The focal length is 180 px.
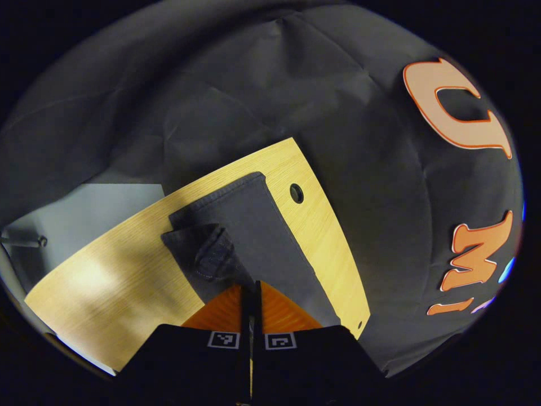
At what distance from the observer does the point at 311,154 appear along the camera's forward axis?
0.554 metres

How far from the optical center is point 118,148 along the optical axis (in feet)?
1.731

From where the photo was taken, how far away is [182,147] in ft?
2.114

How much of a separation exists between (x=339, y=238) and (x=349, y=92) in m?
0.532

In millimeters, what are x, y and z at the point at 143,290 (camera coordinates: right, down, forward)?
(-170, 137, 174)

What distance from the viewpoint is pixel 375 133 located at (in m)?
0.377

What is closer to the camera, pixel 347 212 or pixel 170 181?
pixel 347 212

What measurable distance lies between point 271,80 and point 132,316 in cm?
65.9

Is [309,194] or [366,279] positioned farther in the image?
[366,279]

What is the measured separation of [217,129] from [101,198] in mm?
781

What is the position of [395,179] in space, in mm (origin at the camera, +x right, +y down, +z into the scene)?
(343, -74, 400)

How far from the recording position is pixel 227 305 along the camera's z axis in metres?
0.097

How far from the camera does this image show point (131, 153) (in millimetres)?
600

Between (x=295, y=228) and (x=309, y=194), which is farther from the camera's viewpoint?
(x=309, y=194)

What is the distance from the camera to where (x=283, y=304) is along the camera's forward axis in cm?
9.9

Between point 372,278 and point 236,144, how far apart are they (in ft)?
2.823

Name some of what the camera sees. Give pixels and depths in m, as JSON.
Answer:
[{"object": "jeans", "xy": [253, 237], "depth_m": 0.334}]

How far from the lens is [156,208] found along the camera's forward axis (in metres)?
0.226
